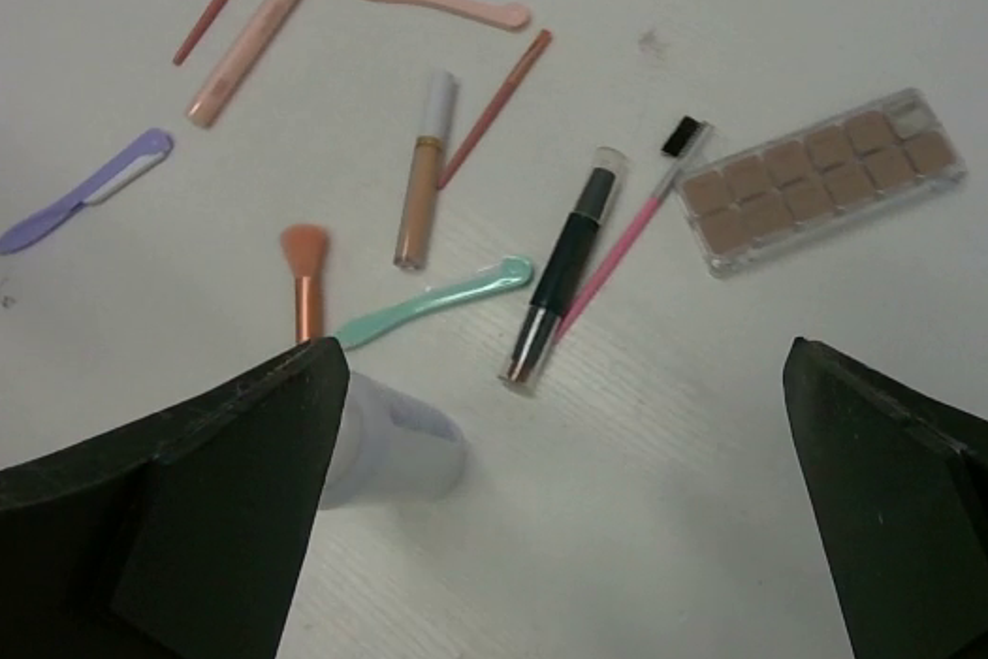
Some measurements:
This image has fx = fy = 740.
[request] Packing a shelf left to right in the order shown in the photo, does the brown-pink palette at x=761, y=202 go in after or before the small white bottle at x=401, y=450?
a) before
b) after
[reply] b
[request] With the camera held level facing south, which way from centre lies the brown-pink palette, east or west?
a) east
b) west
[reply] b
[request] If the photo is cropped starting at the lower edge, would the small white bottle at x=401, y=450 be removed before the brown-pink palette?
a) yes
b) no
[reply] a
